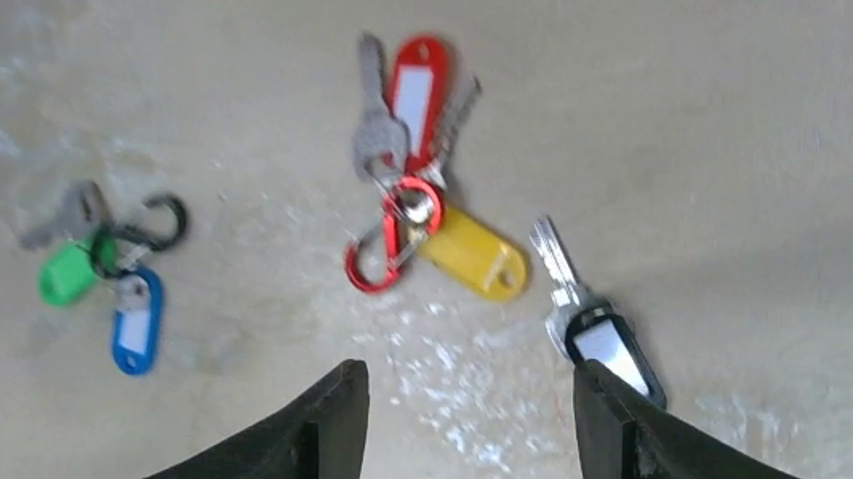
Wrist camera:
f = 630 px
Turned a quarter turn clockwise, would the red clip at (394, 213) sit above the blue-tagged key at (138, 290) in the picture?
1: no
2: yes
1
If the arm swaps the places of the red clip at (394, 213) and the blue-tagged key at (138, 290), which way does the red clip at (394, 213) travel in the image, right or left?
1: left
2: right
1
